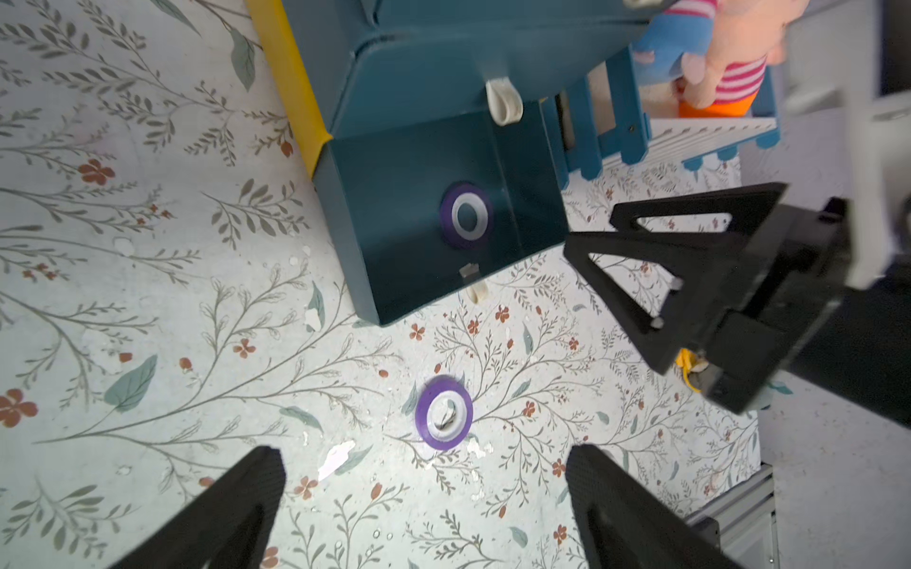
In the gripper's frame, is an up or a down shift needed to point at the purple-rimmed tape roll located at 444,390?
Down.
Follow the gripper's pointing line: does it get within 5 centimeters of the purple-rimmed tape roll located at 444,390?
No.
